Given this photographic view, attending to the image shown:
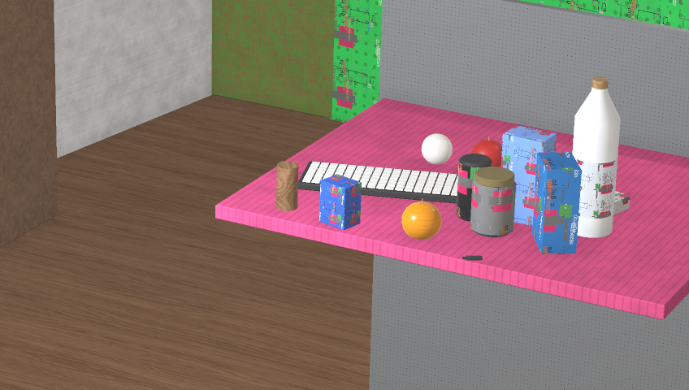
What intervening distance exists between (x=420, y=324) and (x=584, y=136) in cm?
107.3

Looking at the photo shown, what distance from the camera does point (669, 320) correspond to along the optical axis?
16.856ft

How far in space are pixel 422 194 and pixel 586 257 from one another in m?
0.41

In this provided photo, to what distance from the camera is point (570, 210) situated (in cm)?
445.3

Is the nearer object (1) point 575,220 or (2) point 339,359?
(1) point 575,220

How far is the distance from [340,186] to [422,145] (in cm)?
41.1

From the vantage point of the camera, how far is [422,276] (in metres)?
5.40

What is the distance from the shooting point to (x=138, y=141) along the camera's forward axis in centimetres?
746.3

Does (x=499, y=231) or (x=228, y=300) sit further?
(x=228, y=300)

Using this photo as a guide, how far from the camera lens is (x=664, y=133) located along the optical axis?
500.0cm

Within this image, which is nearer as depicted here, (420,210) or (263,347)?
(420,210)

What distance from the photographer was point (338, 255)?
6.65m

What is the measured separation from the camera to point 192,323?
244.21 inches

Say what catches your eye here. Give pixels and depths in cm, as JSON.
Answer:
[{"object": "box", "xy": [340, 201], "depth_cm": 455.0}]

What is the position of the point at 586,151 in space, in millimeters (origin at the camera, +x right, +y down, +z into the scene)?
(465, -84, 4505)

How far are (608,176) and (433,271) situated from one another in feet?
3.06

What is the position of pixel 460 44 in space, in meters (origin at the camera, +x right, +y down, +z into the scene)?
(0.255, -0.332, 5.159)

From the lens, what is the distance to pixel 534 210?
14.910ft
